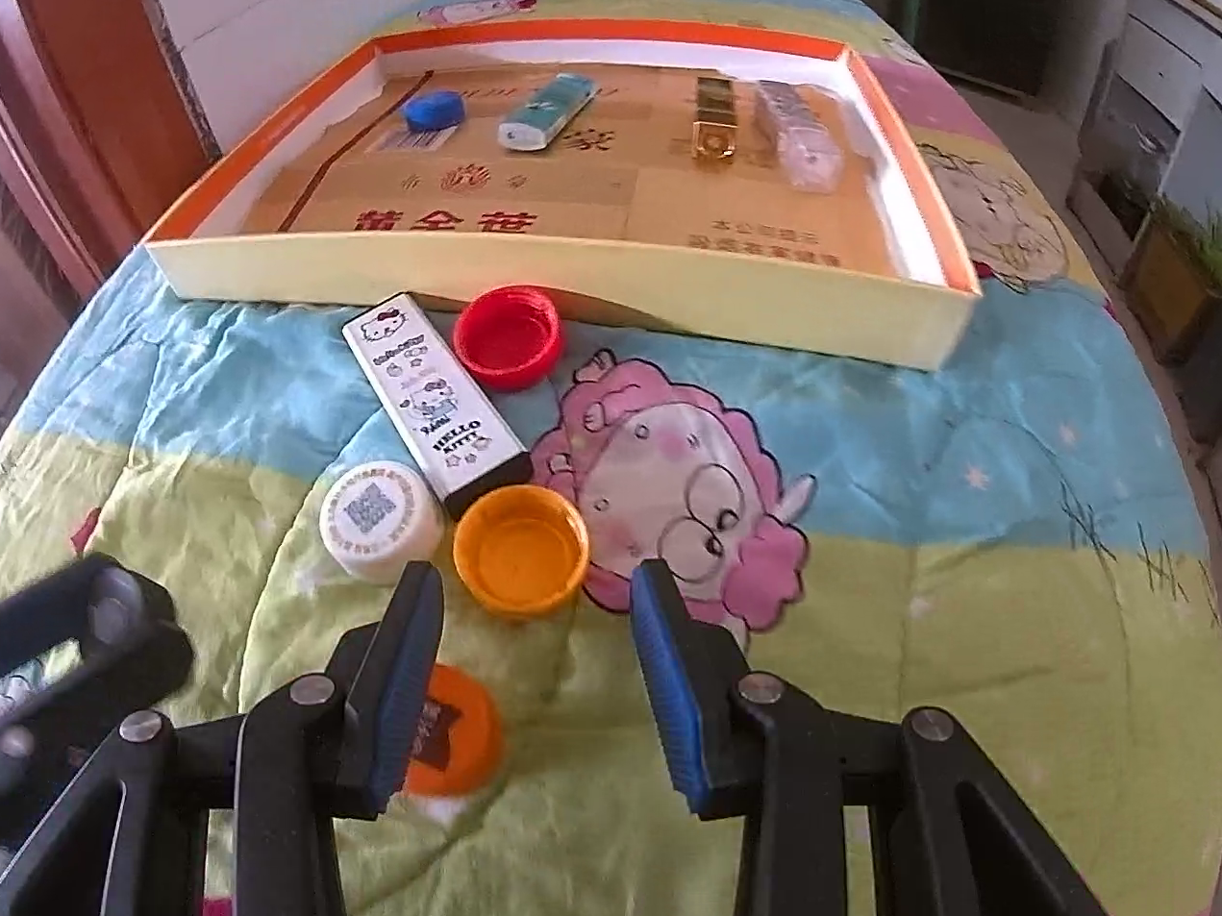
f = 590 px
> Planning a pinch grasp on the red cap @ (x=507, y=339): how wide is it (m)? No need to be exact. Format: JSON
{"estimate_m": 0.03}
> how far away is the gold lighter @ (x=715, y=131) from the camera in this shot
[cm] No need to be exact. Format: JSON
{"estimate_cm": 22}
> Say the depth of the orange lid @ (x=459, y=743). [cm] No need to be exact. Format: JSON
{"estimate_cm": 10}
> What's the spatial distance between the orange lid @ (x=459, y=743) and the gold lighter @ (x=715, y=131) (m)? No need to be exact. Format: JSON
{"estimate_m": 0.23}
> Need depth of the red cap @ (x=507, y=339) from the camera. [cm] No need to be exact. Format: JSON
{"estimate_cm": 17}
